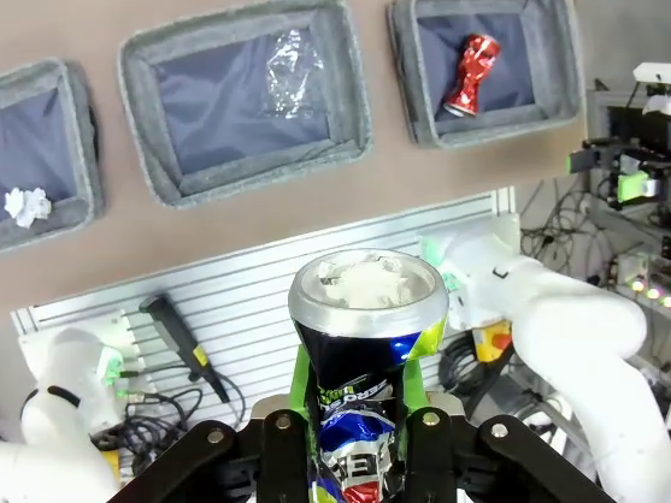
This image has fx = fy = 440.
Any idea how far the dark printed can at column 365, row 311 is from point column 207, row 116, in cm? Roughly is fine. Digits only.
50
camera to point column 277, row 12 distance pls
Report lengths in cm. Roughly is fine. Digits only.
51
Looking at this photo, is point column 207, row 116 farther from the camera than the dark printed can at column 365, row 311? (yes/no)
yes
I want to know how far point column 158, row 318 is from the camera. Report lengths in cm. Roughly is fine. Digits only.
72
